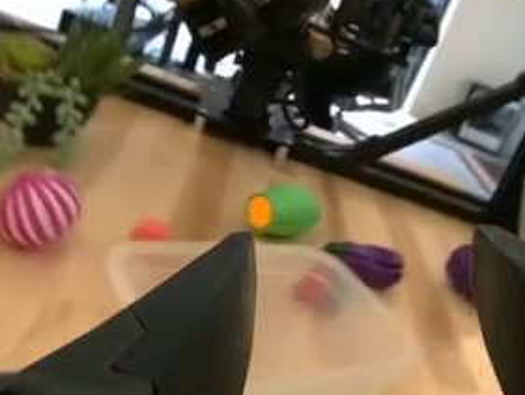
Input: Which image direction, right or left, takes a centred tool away from the striped ball?
[1] right
[2] left
Output: 1
Input: Suppose the image were accidentally flipped left-to-right. On which side of centre would the striped ball then be, right or left?
[1] left
[2] right
Output: 2
